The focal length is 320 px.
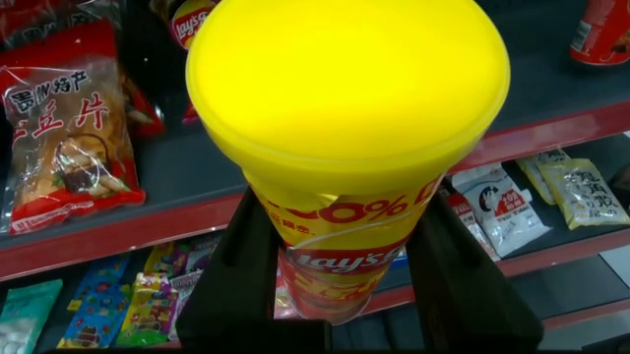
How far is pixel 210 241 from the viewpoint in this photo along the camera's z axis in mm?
818

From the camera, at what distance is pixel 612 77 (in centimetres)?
41.5

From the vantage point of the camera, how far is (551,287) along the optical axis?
0.969 meters

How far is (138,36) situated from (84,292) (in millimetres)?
612

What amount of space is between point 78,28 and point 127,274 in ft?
1.866

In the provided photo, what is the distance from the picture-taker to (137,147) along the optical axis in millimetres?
473

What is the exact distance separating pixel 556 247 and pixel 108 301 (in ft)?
3.349

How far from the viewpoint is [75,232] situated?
37.9 cm

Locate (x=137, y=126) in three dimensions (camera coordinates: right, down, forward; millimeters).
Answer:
(-270, -85, 485)

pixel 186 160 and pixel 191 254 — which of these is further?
pixel 191 254

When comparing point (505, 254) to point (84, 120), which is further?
point (505, 254)

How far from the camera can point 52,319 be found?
73.8 centimetres

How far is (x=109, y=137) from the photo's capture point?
1.309 ft

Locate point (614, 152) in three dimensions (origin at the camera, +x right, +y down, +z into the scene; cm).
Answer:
(77.9, -7.6, 82.5)

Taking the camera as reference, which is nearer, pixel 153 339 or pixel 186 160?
pixel 186 160

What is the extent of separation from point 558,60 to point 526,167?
40.4 cm

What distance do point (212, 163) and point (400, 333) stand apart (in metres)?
0.841

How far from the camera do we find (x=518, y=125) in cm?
36.9

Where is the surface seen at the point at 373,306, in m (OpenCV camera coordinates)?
(0.127, 0.268, 0.687)

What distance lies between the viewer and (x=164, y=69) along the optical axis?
1.740ft

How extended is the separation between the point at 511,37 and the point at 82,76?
0.631 metres
